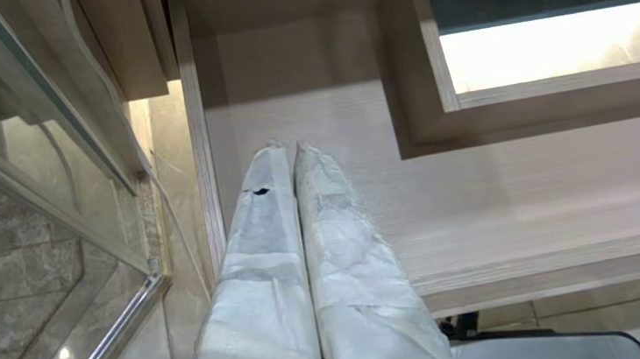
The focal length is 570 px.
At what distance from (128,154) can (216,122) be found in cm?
17.8

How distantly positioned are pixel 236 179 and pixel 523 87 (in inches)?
12.88

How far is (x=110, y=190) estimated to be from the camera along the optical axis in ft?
2.192

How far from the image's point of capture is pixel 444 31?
2.636 feet

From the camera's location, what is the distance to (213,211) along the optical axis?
531 millimetres

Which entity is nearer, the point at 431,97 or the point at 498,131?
the point at 431,97

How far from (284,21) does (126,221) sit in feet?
1.110

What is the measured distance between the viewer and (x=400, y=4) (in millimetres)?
673

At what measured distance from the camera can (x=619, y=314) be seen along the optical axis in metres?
0.970

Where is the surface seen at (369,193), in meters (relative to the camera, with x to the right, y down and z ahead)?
(0.053, 0.017, 0.693)

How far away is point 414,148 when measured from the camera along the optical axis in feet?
2.361

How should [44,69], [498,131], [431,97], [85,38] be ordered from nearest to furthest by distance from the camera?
[44,69] → [85,38] → [431,97] → [498,131]

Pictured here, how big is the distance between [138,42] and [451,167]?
0.400 metres

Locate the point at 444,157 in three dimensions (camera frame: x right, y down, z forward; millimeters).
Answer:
(145, -27, 724)

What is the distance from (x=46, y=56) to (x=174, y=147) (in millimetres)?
474

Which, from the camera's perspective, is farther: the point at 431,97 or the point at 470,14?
the point at 470,14

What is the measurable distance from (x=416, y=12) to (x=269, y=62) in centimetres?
19.0

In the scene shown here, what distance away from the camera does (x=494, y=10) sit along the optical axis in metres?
0.826

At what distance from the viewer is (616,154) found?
0.768 metres

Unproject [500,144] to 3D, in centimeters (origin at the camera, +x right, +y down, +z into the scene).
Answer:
(21.5, -4.2, 74.3)

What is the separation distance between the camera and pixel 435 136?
0.696 metres

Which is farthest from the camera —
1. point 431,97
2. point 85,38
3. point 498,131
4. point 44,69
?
point 498,131

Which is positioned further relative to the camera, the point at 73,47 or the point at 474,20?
the point at 474,20
